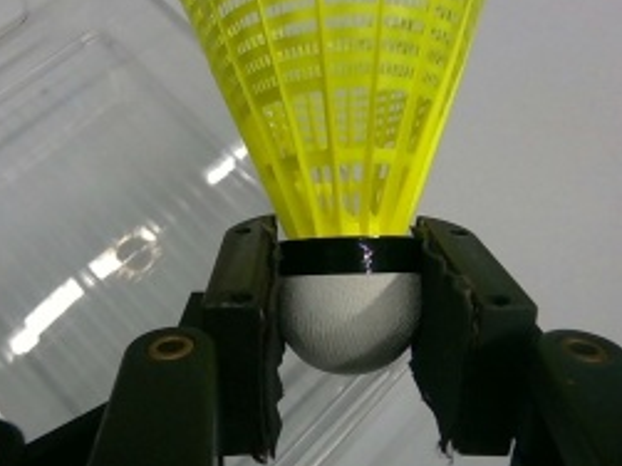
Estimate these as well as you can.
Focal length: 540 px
[INFO] farther from viewpoint pixel 615,33 vs pixel 45,209: pixel 615,33
[INFO] farthest of pixel 615,58 and pixel 100,313: pixel 615,58
[INFO] pixel 610,63–pixel 115,226 distance (cm): 33.0
[INFO] depth of pixel 598,33 (cm): 36.7
[INFO] pixel 115,226 or pixel 610,63 farther away: pixel 610,63
[INFO] range pixel 45,209 to pixel 100,313 (cm): 6.5
